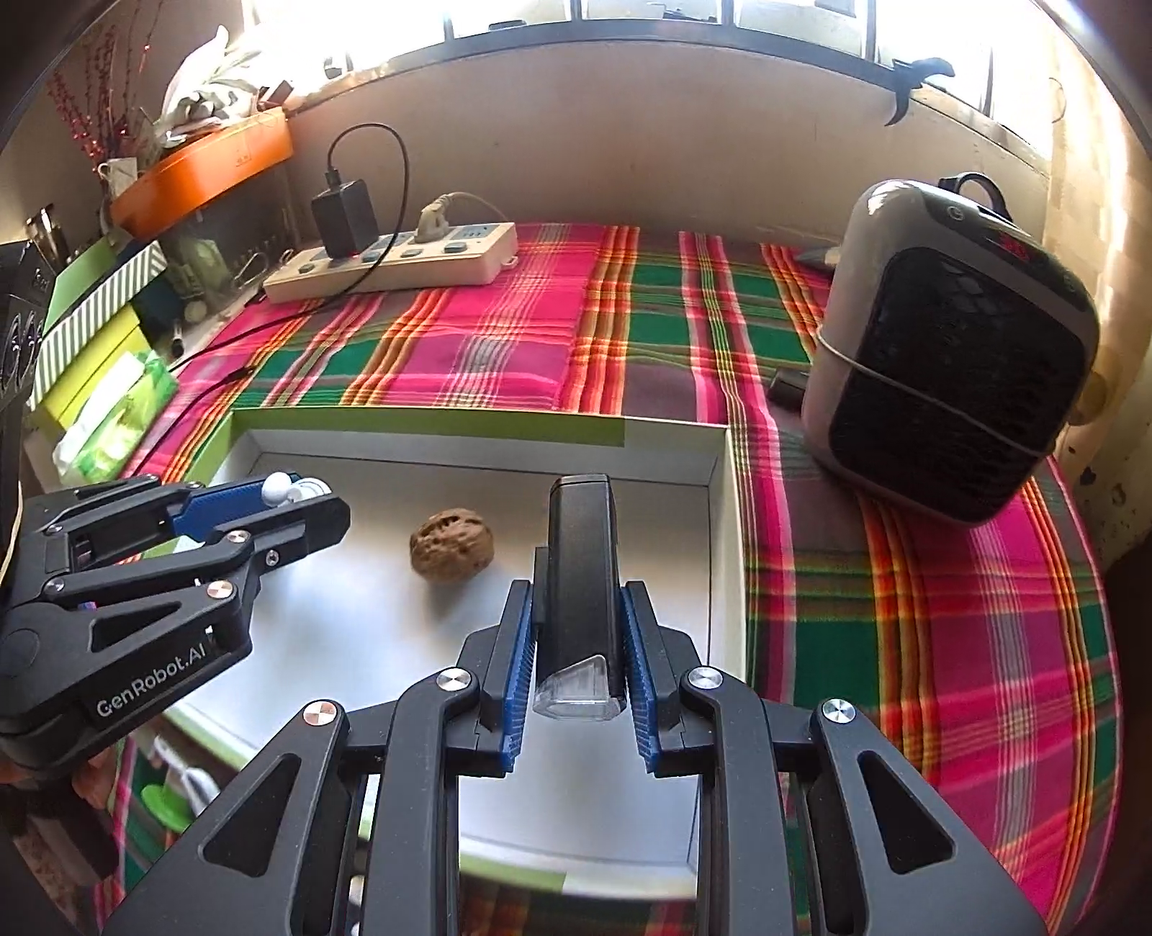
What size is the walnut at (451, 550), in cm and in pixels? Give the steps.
Physical size ≈ 2.4 cm
Opposite edges: (447, 510), (455, 581)
Size in the image = √((455 - 447)² + (581 - 510)²) = 71 px
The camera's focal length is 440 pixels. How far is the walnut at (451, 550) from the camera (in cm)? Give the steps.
Depth = focal length × physical size / size in the image = 440 × 2.4 / 71 = 14.9 cm
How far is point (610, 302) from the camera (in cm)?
27.3
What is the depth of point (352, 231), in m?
0.301
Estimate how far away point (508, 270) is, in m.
0.314
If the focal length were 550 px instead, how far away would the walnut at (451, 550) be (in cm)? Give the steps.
Depth = focal length × physical size / size in the image = 550 × 2.4 / 71 = 18.6 cm
